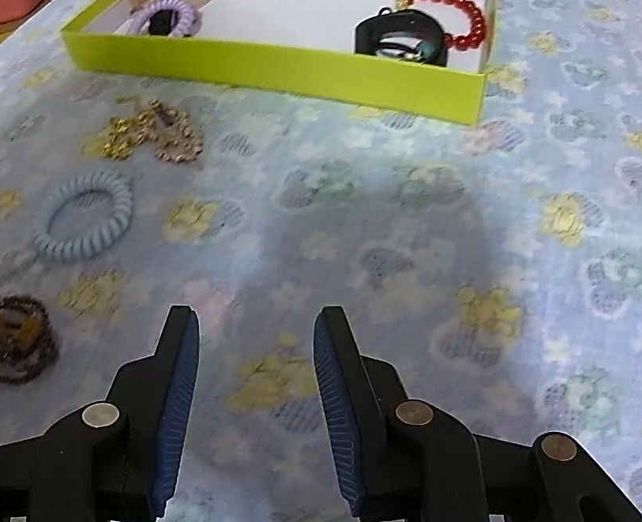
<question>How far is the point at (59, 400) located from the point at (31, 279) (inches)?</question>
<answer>Around 2.6 in, point to point.</answer>
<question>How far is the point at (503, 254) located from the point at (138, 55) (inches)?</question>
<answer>Around 9.3 in, point to point.</answer>
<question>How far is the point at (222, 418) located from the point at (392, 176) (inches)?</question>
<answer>Around 5.1 in, point to point.</answer>
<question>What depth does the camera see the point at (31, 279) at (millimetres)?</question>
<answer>Somewhere near 197 mm.</answer>
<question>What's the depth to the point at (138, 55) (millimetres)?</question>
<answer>About 265 mm from the camera.</answer>
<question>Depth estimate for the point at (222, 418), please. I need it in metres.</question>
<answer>Approximately 0.163 m.</answer>
